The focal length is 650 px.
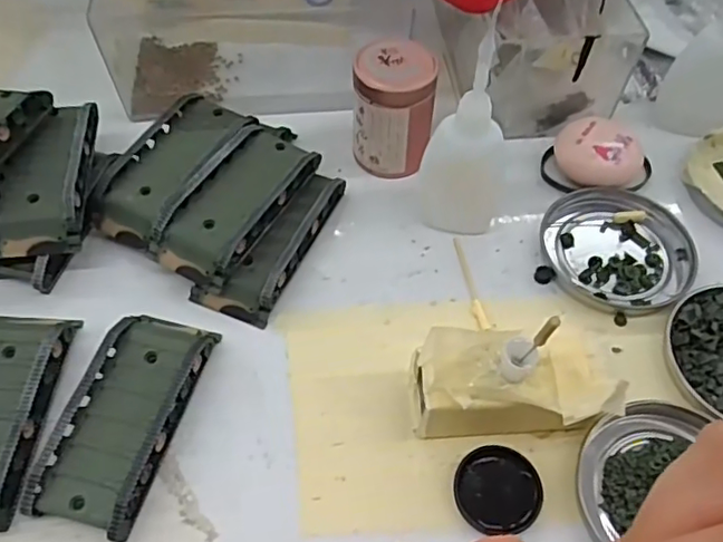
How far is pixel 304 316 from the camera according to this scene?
12.70 inches

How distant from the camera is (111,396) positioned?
285mm

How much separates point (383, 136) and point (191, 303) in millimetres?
135

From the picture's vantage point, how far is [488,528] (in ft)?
0.844

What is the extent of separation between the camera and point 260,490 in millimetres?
274

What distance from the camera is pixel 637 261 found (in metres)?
0.341

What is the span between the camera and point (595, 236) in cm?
35.4

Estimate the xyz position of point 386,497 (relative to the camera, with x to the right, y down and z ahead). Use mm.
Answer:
(11, 95, 272)

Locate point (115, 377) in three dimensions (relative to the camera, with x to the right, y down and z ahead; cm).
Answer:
(-10.9, 4.7, 29.0)

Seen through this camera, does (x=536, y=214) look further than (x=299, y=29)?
No

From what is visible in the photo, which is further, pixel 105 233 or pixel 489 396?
pixel 105 233

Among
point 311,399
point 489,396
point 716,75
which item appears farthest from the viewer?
point 716,75

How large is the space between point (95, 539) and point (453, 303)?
189mm

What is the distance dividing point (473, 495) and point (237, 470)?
10.1 centimetres

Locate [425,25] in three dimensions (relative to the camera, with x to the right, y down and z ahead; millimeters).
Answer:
(38, -144, 378)

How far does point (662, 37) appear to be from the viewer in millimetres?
448

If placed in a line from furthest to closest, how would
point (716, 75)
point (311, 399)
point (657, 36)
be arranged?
point (657, 36) > point (716, 75) > point (311, 399)

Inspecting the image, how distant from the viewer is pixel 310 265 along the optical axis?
1.117 ft

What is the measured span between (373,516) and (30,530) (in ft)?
0.454

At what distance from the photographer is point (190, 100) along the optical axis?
14.74 inches

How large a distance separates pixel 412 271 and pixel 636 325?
116mm

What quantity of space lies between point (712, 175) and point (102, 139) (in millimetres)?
358

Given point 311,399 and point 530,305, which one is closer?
point 311,399
